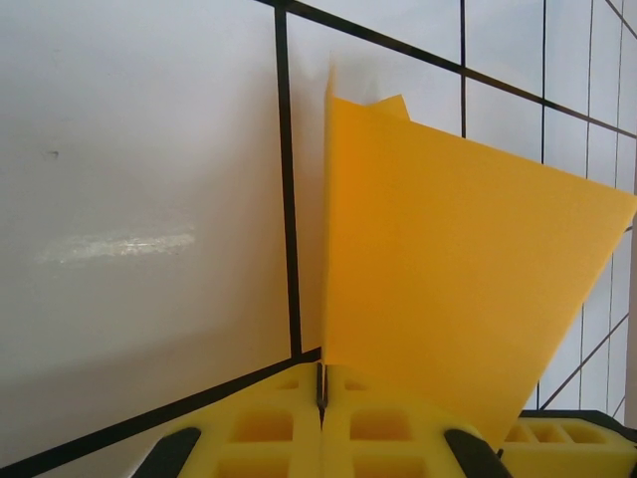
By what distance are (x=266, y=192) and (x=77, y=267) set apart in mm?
48

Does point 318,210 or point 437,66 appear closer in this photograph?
point 318,210

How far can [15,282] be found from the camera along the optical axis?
70mm

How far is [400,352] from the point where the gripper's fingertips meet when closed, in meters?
0.02

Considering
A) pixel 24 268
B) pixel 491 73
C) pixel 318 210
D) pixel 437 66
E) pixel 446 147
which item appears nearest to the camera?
pixel 24 268

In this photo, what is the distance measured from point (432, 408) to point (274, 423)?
29mm

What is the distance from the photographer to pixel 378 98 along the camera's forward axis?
13.4cm

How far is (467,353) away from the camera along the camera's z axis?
0.10 metres

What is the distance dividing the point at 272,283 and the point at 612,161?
40.0 centimetres

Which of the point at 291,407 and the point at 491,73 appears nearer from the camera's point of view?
the point at 291,407

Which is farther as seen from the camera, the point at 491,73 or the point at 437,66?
the point at 491,73

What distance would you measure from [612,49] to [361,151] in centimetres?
38.2

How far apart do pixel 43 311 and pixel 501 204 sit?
9.9 centimetres

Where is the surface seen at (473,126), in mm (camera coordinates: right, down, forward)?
(72, -52, 180)

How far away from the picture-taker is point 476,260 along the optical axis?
9.5 centimetres

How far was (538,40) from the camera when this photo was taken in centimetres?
22.9

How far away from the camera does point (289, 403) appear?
0.236ft

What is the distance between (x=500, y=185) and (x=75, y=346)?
97 millimetres

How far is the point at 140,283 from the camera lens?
0.277 ft

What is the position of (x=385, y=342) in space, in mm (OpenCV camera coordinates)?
(18, 26, 100)

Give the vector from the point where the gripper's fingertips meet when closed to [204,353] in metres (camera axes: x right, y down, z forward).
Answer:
(-0.029, -0.007, 0.001)

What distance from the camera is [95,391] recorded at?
0.08m

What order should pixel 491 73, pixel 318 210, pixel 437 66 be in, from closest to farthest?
pixel 318 210
pixel 437 66
pixel 491 73

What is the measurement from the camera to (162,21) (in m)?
0.08

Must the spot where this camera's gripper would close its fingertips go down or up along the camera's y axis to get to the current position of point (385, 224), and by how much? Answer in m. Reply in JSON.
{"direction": "up", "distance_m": 0.038}

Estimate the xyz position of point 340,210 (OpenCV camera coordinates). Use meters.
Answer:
(0.006, -0.008, 0.098)

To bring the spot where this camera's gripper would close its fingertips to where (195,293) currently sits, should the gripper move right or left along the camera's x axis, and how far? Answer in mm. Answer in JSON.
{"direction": "left", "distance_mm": 30}
